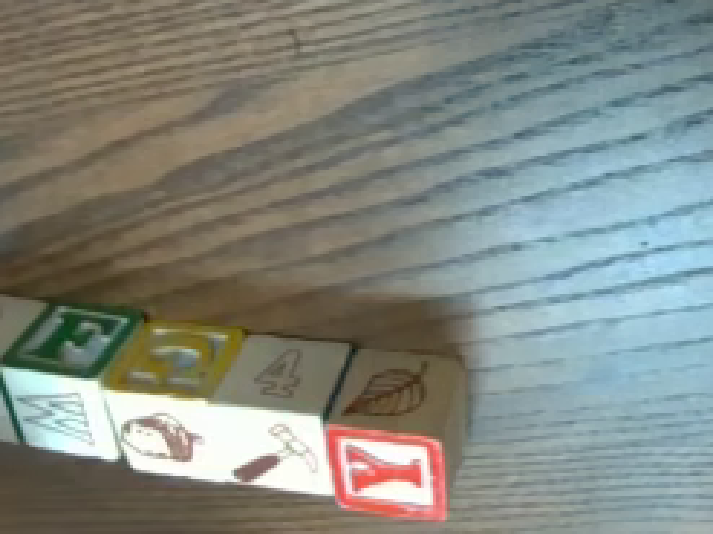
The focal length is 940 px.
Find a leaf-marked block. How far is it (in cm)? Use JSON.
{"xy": [399, 408], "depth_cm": 23.3}
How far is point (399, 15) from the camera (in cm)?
19.5
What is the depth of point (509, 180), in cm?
21.2
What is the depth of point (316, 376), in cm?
24.2
